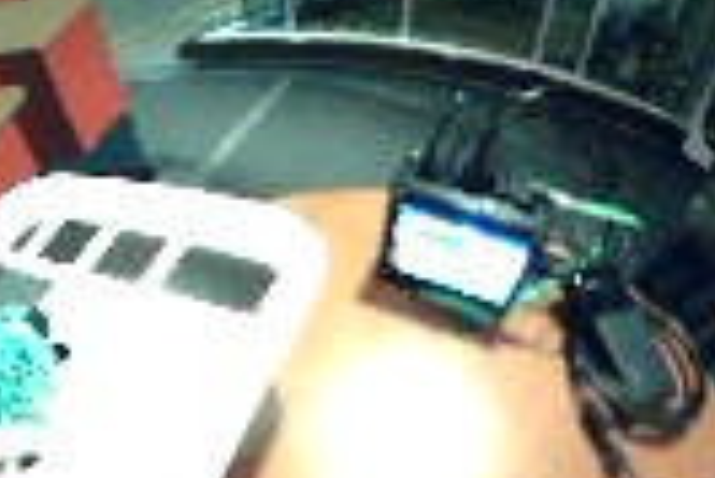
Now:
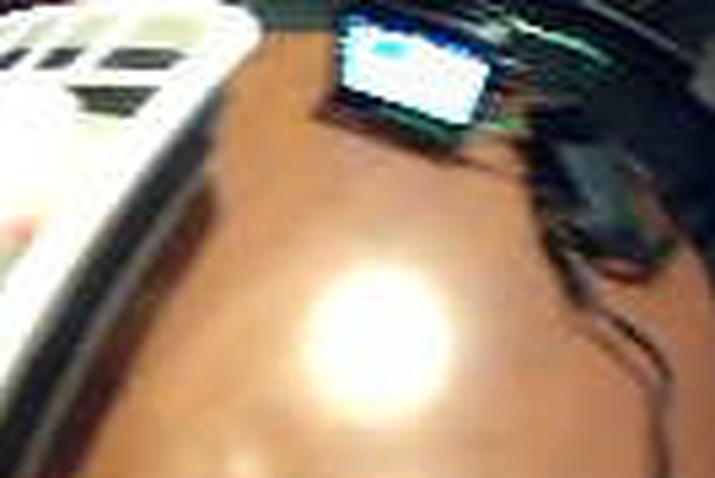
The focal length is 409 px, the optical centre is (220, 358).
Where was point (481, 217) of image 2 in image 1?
[523, 399]
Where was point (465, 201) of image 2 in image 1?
[508, 383]
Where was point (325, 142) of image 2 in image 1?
[372, 326]
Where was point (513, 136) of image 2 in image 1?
[549, 304]
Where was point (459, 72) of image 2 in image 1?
[507, 260]
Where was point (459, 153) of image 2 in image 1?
[502, 331]
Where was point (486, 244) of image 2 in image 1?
[534, 432]
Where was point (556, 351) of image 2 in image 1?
out of view
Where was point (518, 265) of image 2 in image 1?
[560, 447]
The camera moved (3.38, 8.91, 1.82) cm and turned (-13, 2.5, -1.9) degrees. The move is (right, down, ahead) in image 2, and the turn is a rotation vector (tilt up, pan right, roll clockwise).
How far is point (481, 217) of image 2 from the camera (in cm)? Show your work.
Match in image 1: (523, 399)
Lens distortion: too large to triangulate
Depth by eye ≈ 26.8 cm
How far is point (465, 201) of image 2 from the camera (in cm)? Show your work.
Match in image 1: (508, 383)
Lens distortion: too large to triangulate
Depth by eye ≈ 27.4 cm
